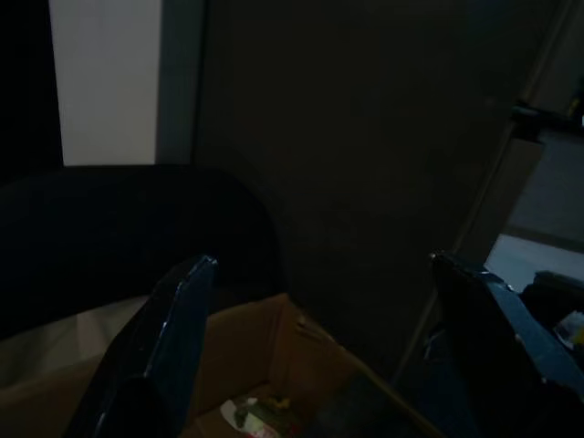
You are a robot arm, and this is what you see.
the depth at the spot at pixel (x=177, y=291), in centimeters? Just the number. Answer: 8.2
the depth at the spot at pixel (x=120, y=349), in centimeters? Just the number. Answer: 7.0
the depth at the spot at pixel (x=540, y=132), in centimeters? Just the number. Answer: 58.0
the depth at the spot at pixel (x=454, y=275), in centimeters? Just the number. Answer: 9.2
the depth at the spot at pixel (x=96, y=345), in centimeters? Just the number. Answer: 42.0
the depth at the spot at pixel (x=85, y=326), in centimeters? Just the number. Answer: 44.2
